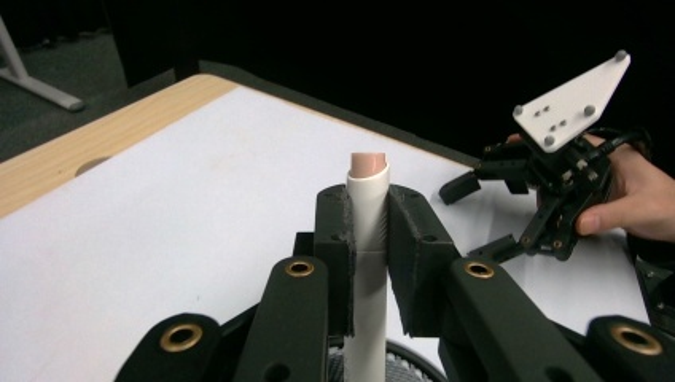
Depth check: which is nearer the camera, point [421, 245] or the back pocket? not in the image
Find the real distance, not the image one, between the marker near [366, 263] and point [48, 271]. 10.5 inches
